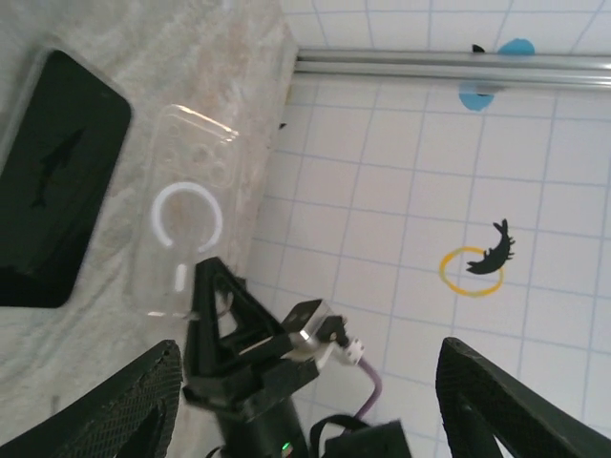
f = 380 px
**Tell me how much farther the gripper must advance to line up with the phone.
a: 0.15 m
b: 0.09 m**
a

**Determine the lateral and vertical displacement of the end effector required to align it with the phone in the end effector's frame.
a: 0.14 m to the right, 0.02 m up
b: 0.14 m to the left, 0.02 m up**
b

